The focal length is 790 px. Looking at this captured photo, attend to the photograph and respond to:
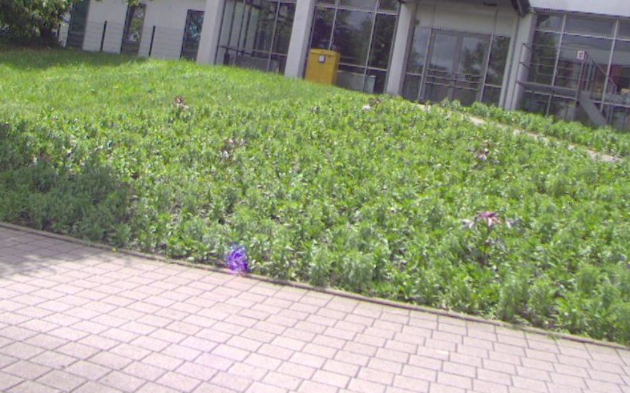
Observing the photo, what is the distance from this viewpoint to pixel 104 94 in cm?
1576

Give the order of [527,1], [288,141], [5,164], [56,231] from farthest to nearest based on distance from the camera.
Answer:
[527,1], [288,141], [5,164], [56,231]

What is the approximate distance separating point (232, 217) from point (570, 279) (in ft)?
10.6

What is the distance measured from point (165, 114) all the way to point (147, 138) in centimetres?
162

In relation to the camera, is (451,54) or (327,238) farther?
(451,54)

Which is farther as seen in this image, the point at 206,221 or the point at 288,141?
the point at 288,141

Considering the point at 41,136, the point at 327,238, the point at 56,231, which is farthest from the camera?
the point at 41,136

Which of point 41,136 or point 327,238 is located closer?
point 327,238

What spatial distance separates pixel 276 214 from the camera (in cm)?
828

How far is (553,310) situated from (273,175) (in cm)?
424

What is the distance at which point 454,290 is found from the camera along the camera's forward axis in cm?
654

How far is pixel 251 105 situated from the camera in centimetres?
1556

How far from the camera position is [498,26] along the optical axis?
25657mm

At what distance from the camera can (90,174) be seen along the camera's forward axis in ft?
26.9

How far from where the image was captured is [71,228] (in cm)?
724

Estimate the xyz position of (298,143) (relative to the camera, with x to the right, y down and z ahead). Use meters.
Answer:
(-0.27, -0.77, 11.90)

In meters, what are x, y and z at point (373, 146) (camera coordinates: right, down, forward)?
(0.85, -0.73, 12.07)

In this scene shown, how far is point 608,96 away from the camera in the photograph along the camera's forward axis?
25848mm

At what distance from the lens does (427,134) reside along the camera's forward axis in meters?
13.7

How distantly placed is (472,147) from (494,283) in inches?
228

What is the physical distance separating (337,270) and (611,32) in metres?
24.2

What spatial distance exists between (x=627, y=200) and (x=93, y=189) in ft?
21.4

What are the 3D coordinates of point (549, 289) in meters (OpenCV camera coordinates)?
(1.73, 0.65, 6.30)
